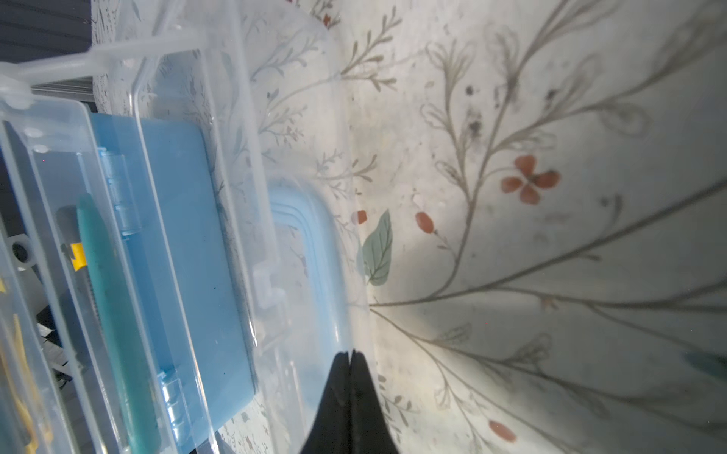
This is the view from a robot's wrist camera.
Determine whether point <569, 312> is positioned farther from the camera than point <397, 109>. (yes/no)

no

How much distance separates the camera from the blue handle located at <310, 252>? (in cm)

~14.1 cm

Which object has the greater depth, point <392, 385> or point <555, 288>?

point <392, 385>

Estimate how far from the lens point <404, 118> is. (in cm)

~8.9 cm

